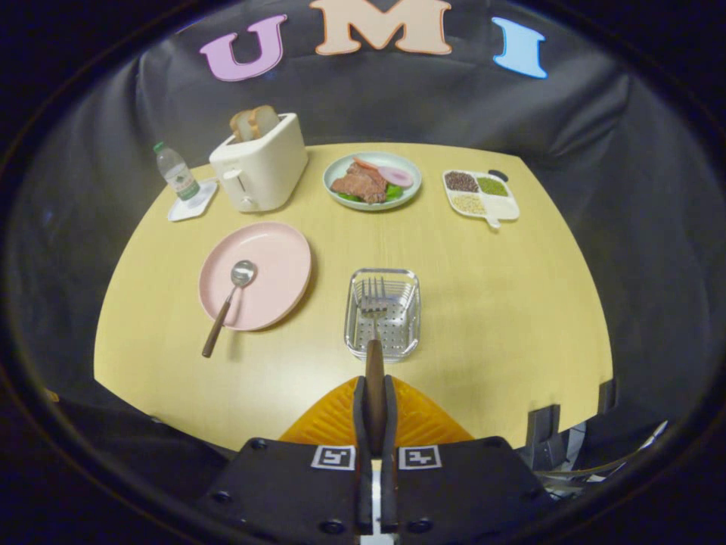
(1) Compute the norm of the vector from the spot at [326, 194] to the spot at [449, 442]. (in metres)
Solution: Approximately 0.521 metres
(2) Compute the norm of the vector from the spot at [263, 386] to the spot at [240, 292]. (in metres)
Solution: Approximately 0.179 metres
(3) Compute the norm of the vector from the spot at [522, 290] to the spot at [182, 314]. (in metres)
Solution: Approximately 0.613 metres
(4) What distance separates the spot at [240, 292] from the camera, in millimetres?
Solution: Approximately 381 millimetres
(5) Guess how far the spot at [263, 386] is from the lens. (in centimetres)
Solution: Approximately 30.1 centimetres
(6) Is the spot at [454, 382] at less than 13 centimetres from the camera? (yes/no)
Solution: No
